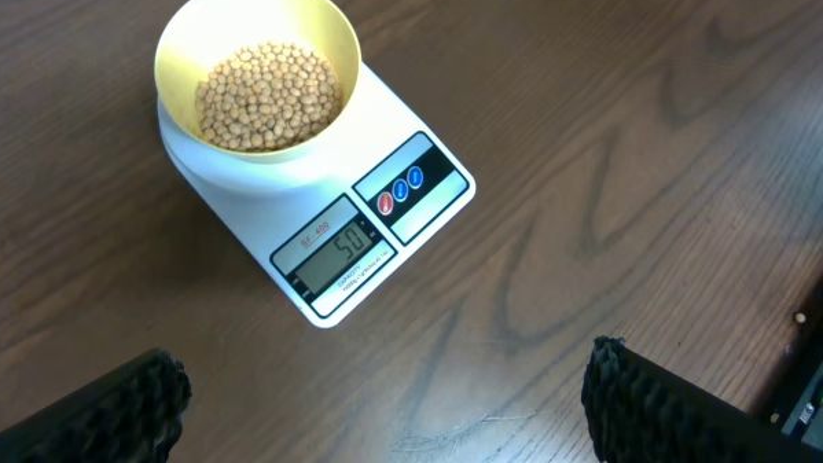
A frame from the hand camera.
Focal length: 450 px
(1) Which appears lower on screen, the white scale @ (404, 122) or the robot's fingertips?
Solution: the robot's fingertips
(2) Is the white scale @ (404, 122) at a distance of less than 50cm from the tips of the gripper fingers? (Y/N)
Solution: Y
